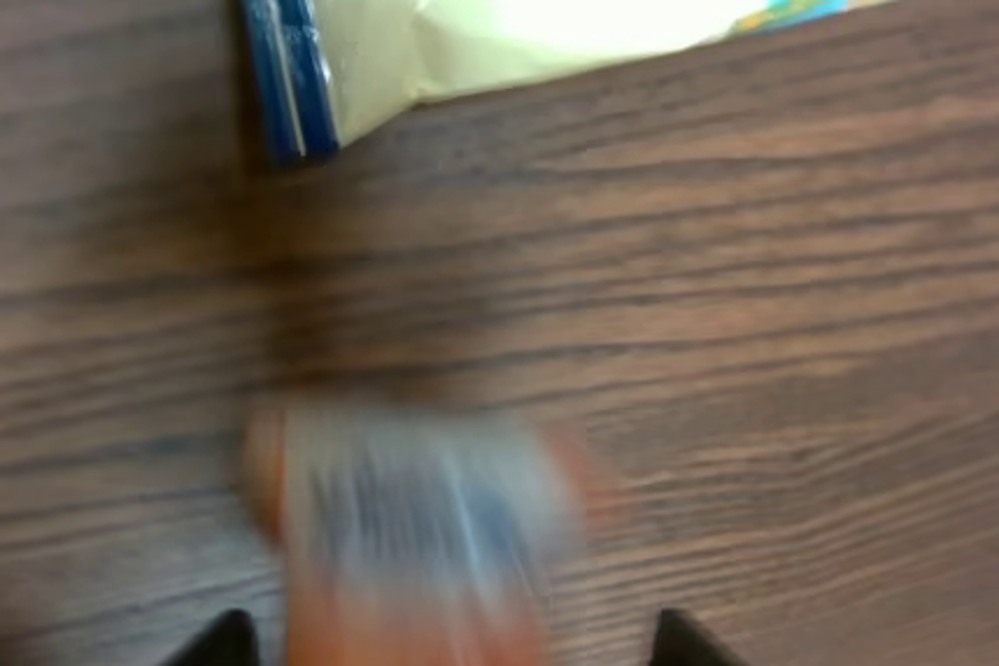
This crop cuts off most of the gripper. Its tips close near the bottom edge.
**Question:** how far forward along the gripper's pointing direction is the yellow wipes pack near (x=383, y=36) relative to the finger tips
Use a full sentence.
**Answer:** Depth-wise, along the approach, the yellow wipes pack near (x=383, y=36) lies in front of the fingers by 2.0in.

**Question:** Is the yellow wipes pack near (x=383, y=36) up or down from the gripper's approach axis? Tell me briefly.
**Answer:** Shift up.

